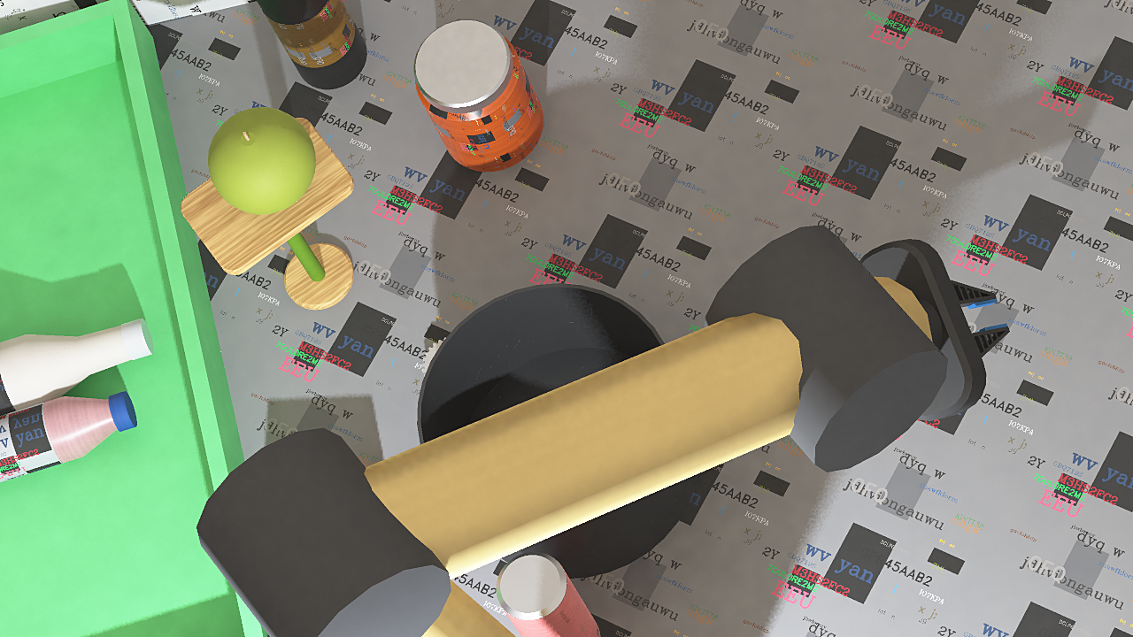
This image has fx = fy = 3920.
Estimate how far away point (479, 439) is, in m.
2.331
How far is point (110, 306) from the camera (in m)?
3.178
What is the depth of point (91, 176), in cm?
323.1
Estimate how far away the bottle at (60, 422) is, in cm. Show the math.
True size ~ 4.9 cm
Opposite edges: (53, 400), (71, 459)
Size in pixels = sqrt((71 - 53)**2 + (459 - 400)**2) = 62 px
Depth = focal length * true size / size in pixels = 3920 * 4.9 / 62 = 309.8 cm
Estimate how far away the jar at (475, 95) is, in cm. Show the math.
True size ~ 8.2 cm
Opposite edges: (431, 118), (525, 71)
Size in pixels = sqrt((525 - 431)**2 + (118 - 71)**2) = 105 px
Depth = focal length * true size / size in pixels = 3920 * 8.2 / 105 = 306.1 cm
